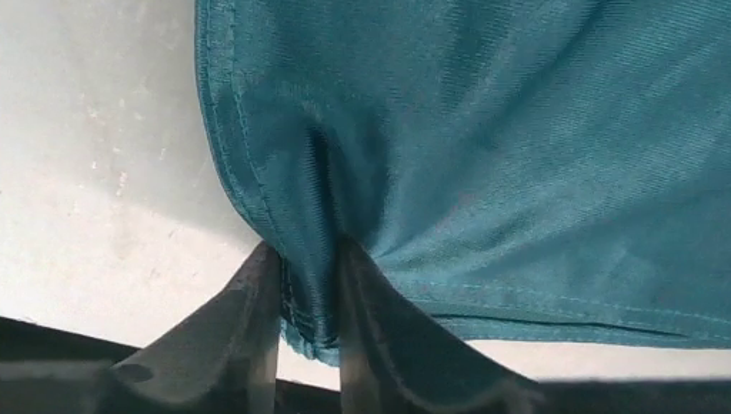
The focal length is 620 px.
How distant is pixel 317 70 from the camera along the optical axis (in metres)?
0.115

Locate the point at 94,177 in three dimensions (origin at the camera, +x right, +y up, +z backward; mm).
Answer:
(-59, 6, -129)

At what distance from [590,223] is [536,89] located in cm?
4.4

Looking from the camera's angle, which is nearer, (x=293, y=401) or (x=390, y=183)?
(x=390, y=183)

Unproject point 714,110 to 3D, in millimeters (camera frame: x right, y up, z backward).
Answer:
(73, 20, -134)

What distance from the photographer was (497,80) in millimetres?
121

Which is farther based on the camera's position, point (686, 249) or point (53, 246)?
point (686, 249)

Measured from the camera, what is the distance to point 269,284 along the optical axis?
114mm

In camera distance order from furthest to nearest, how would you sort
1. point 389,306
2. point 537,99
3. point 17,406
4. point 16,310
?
point 16,310
point 537,99
point 389,306
point 17,406

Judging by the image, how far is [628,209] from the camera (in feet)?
0.491

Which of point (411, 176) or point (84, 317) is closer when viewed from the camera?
point (411, 176)

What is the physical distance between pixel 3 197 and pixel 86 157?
0.93 inches

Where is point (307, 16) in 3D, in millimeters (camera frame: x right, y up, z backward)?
(-10, 34, -107)

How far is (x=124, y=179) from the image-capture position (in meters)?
0.130

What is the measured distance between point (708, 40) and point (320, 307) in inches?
3.90

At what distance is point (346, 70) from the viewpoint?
0.116 m

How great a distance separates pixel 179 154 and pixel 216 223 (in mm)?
22

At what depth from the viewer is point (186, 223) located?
0.465 feet

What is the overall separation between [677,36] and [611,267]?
0.216 feet

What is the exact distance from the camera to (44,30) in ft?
0.343

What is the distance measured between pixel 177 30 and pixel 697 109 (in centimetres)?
10.6

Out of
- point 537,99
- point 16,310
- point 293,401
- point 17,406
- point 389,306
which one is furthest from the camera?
point 293,401

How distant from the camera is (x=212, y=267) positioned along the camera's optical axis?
153mm
